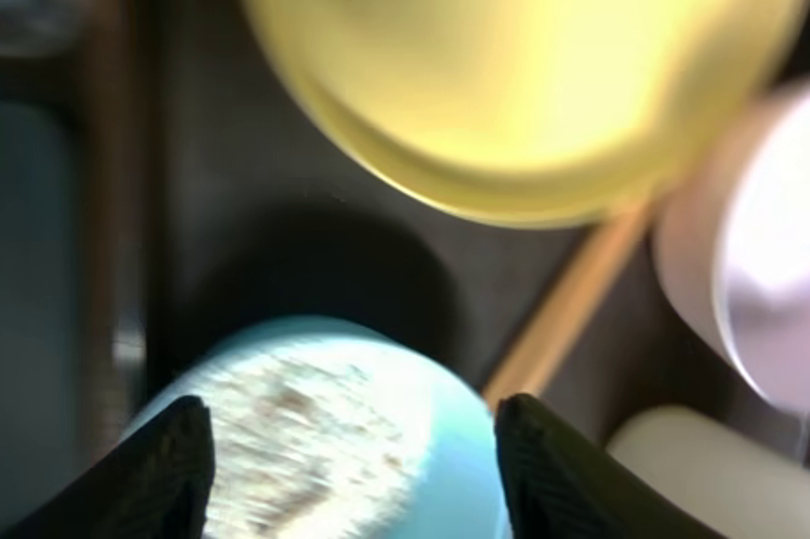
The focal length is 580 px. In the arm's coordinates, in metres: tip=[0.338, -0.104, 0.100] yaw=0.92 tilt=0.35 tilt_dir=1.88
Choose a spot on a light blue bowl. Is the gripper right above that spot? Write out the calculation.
Light blue bowl: at (458, 509)
Where the gripper would land: (285, 266)
Error right in the picture: about 0.054 m
Error up in the picture: about -0.077 m
Picture right, in the arm's axes = (cos(yaw), sin(yaw)) = (cos(0.92), sin(0.92)) = (0.606, 0.796)
Picture up, in the arm's axes = (-sin(yaw), cos(yaw)) = (-0.796, 0.606)
Move = error right * picture right + error up * picture up = 0.054 * (0.606, 0.796) + (-0.077) * (-0.796, 0.606) = (0.094, -0.004) m
Goal = tip + move = (0.338, -0.104) + (0.094, -0.004) = (0.432, -0.108) m
Length of the move = sqrt(0.094^2 + (-0.004)^2) = 0.094 m
Lined up (within 0.02 m)? 0.094 >= 0.02, so no
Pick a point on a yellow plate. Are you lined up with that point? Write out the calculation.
Yellow plate: at (520, 45)
Where the gripper would land: (285, 266)
Error right in the picture: about 0.079 m
Error up in the picture: about 0.075 m
Picture right, in the arm's axes = (cos(yaw), sin(yaw)) = (cos(0.92), sin(0.92)) = (0.606, 0.796)
Picture up, in the arm's axes = (-sin(yaw), cos(yaw)) = (-0.796, 0.606)
Move = error right * picture right + error up * picture up = 0.079 * (0.606, 0.796) + 0.075 * (-0.796, 0.606) = (-0.012, 0.108) m
Goal = tip + move = (0.338, -0.104) + (-0.012, 0.108) = (0.326, 0.004) m
Length of the move = sqrt((-0.012)^2 + 0.108^2) = 0.109 m
Lined up (within 0.02 m)? 0.109 >= 0.02, so no
